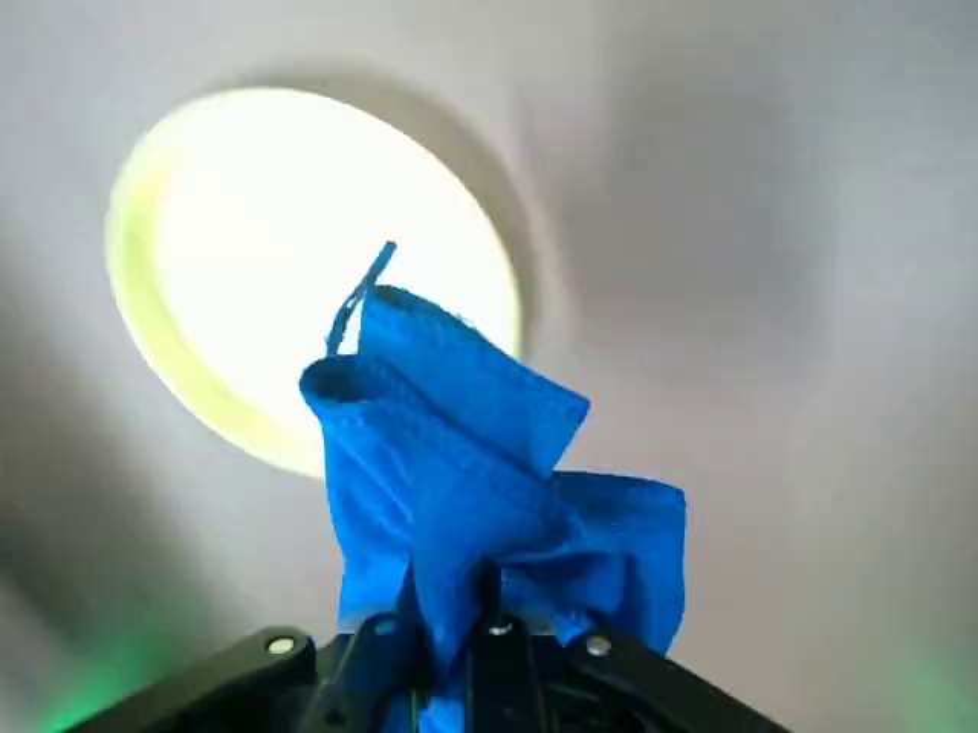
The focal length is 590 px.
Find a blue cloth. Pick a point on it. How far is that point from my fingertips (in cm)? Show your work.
Where the fingertips would meet: at (458, 576), depth ~ 15.6 cm
Blue cloth: at (446, 435), depth ~ 11.9 cm
Forward = object depth - fingertip depth = 11.9 - 15.6 = -3.7 cm
Right of the fingertips ~ 0.0 cm
Down from the fingertips ~ -4.1 cm
Straight-line distance = sqrt(forward**2 + right**2 + down**2) = sqrt((-3.7)**2 + 0.0**2 + (-4.1)**2) = 5.5 cm
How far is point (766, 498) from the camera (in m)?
0.309
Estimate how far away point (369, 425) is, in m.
0.121
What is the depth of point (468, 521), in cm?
11.7
